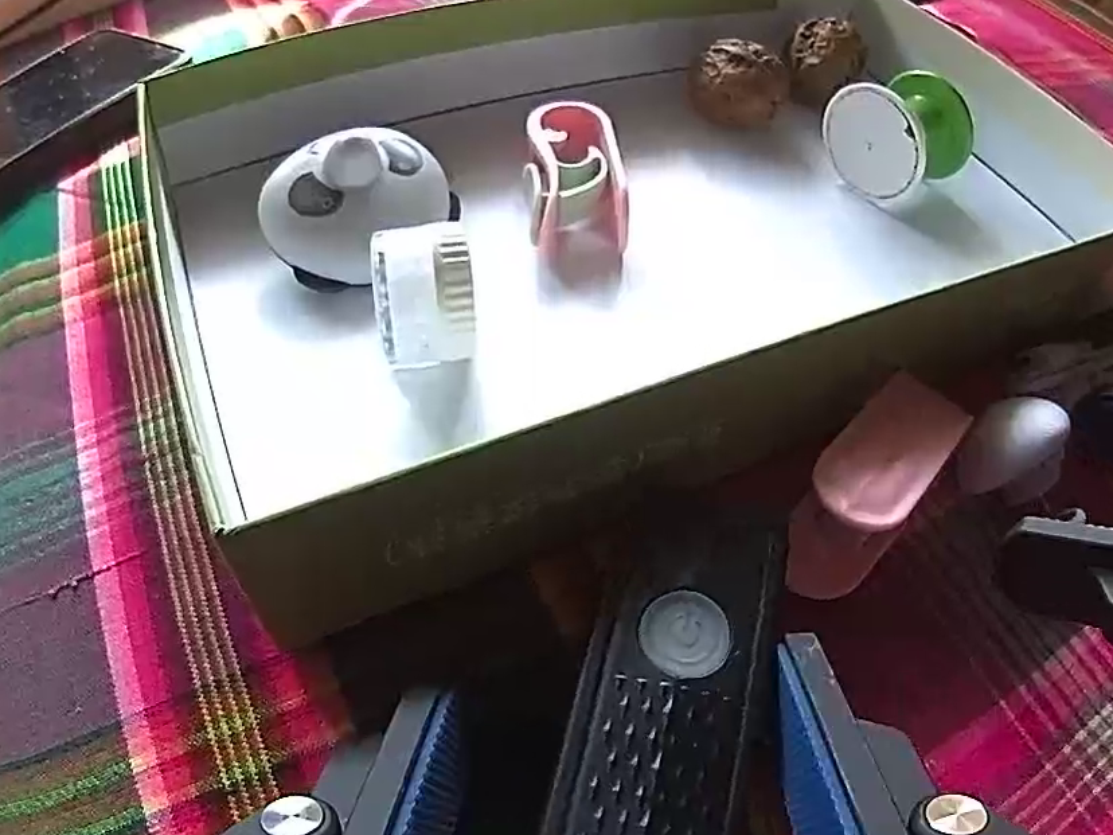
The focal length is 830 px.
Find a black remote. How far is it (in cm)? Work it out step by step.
Pixel: (667, 744)
Edge pixels: (573, 706), (763, 737)
Span in the image = sqrt((763 - 573)^2 + (737 - 706)^2) = 193 px
Real span ≈ 2.6 cm
Depth = focal length * real span / span in the image = 830 * 2.6 / 193 = 11.2 cm
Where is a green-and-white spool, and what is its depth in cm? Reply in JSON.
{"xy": [895, 139], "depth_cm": 20.0}
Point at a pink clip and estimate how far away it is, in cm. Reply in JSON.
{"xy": [575, 186], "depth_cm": 19.0}
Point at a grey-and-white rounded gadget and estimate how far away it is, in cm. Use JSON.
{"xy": [351, 192], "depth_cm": 16.9}
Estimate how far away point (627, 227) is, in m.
0.184
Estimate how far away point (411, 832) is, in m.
0.082
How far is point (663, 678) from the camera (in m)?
0.109
